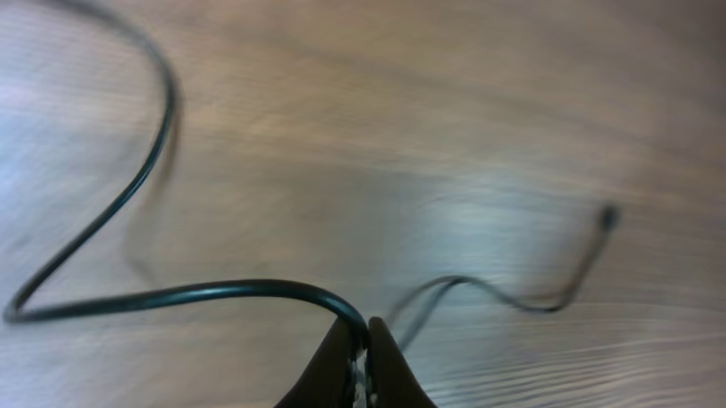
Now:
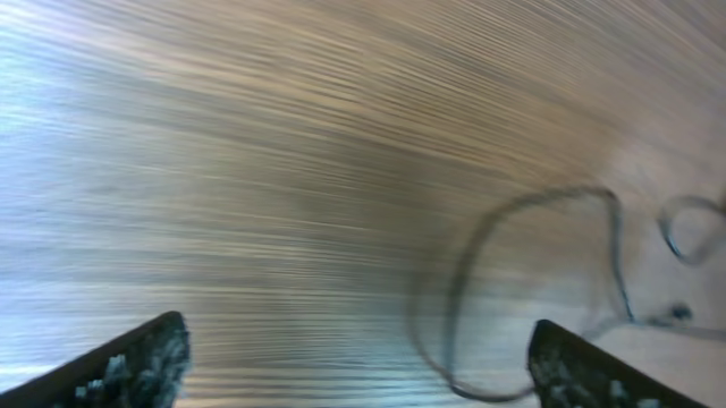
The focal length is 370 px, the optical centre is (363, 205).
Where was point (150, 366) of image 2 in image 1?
on the gripper
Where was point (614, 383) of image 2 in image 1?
on the gripper
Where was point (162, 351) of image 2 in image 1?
on the gripper
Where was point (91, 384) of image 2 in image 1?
on the gripper
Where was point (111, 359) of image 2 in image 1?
on the gripper
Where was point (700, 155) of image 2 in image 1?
[665, 133]
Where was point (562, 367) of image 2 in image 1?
on the gripper
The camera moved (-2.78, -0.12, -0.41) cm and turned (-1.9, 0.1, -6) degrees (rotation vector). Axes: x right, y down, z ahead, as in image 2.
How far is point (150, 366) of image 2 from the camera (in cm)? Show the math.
Same point in image 1: it moves with the camera, so can't triangulate
Depth by eye ≈ 7.9 cm
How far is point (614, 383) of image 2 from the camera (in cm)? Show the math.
Same point in image 1: it moves with the camera, so can't triangulate
Depth by eye ≈ 6.5 cm
